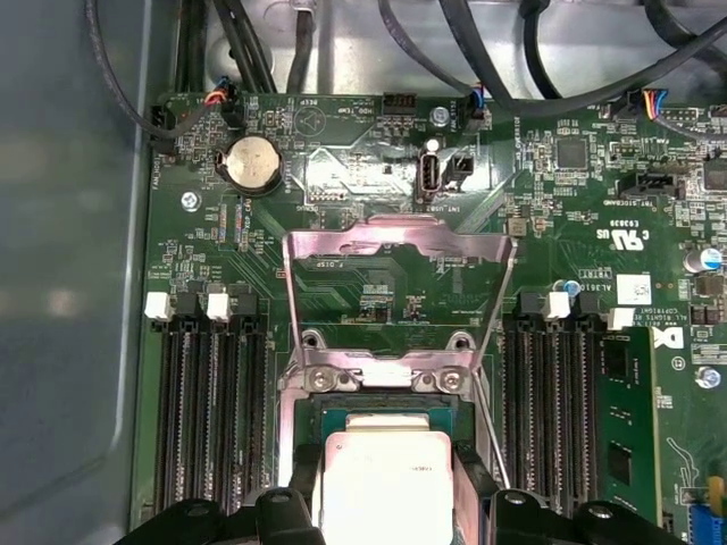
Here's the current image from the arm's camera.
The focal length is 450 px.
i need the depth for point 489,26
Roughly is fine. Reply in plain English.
As far as I can tell, point 489,26 is 19 cm from the camera.
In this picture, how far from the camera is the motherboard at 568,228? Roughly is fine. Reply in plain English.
The range from the camera to the motherboard at 568,228 is 17 cm.
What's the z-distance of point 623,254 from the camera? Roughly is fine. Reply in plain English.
In camera coordinates, point 623,254 has a depth of 17 cm.
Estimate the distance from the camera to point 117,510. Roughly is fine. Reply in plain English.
Along the camera's viewing axis, point 117,510 is 15 cm out.
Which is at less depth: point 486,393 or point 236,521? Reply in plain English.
For point 486,393 versus point 236,521, closer to the camera is point 236,521.
